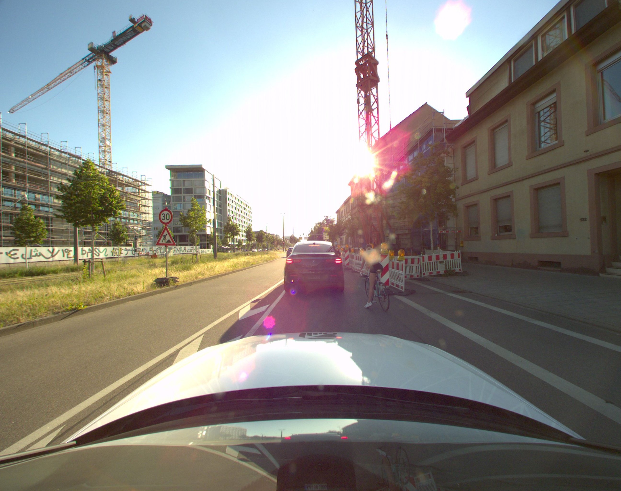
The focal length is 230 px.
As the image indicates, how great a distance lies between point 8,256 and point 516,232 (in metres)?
52.8

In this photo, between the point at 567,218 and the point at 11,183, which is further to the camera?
the point at 11,183

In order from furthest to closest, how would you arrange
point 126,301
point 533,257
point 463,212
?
point 463,212, point 533,257, point 126,301

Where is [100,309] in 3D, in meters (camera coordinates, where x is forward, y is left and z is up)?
(5.71, 5.28, -1.59)

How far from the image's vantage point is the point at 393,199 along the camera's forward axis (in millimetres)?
16759

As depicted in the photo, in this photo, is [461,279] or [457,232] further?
[457,232]

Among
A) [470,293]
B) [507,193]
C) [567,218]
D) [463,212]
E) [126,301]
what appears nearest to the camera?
[126,301]

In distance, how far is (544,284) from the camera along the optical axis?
752 cm

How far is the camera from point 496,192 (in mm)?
12365

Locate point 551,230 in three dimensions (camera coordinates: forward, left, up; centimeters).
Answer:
(986, -1003, 57)

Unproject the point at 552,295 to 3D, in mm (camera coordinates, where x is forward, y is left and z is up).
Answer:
(6294, -6431, -1368)

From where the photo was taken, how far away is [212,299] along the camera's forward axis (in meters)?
6.85

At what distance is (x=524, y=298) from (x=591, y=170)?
20.3 feet

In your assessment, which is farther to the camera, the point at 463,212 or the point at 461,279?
the point at 463,212

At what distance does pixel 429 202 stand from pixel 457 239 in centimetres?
653

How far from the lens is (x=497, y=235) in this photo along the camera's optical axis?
40.9ft

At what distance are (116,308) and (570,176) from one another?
15.7 m

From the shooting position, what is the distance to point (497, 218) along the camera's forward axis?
12567 mm

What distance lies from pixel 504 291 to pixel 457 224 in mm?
9820

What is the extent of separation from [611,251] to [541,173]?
379 centimetres

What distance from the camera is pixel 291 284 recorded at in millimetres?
7588

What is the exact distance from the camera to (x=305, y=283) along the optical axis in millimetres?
7409

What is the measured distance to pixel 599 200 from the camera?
8.27 meters
